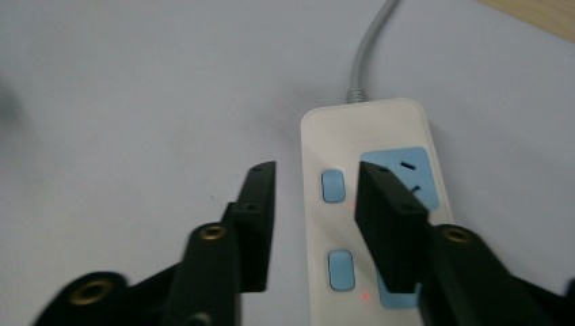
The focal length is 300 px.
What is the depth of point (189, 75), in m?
0.245
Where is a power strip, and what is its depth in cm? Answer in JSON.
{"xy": [376, 132], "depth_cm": 16.2}
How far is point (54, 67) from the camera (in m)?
0.282
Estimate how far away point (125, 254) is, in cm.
19.1
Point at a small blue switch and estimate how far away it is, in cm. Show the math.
Position in the image: (341, 260)
Edge pixels: (339, 250), (343, 292)
Size in the image = sqrt((343 - 339)^2 + (292 - 250)^2) = 42 px
Physical size ≈ 1.8 cm
Depth = focal length * physical size / size in the image = 300 * 1.8 / 42 = 12.9 cm
